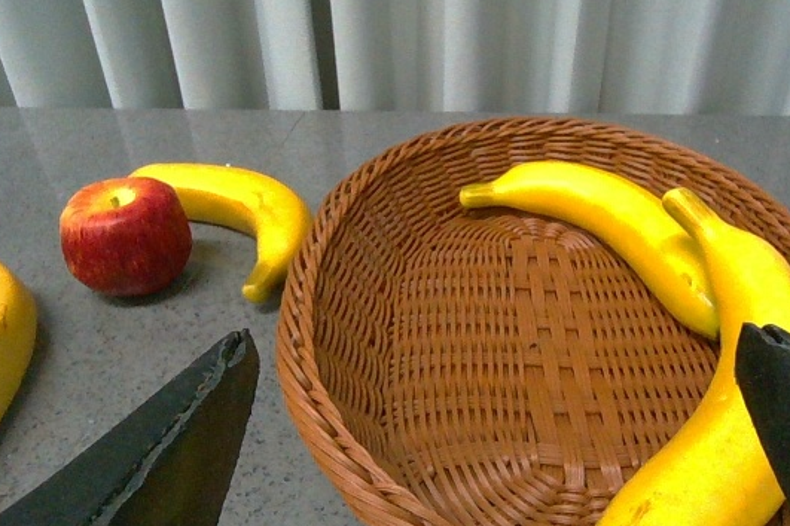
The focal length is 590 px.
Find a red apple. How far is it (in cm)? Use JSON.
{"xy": [124, 225], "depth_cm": 33.1}
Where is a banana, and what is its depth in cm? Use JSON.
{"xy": [246, 201], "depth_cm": 39.3}
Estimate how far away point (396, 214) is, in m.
0.380
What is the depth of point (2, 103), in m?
0.686
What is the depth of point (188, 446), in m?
0.076
